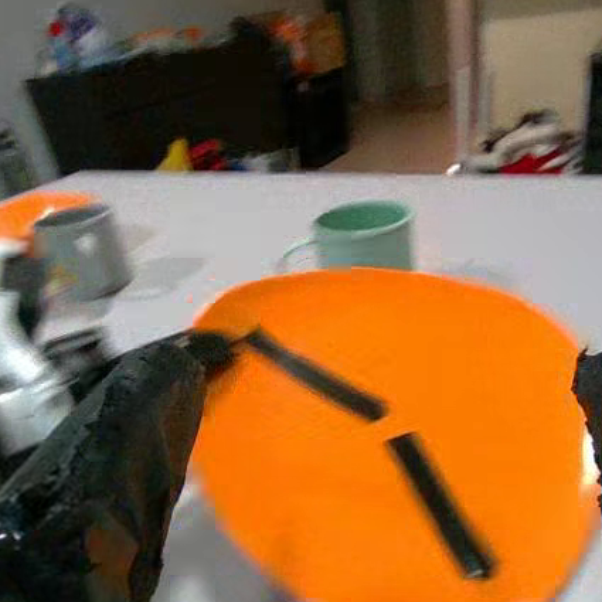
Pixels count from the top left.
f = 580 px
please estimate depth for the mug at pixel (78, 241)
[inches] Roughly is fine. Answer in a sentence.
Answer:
The mug at pixel (78, 241) is at a depth of 22 inches.
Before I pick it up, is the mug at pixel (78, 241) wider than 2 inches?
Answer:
Yes
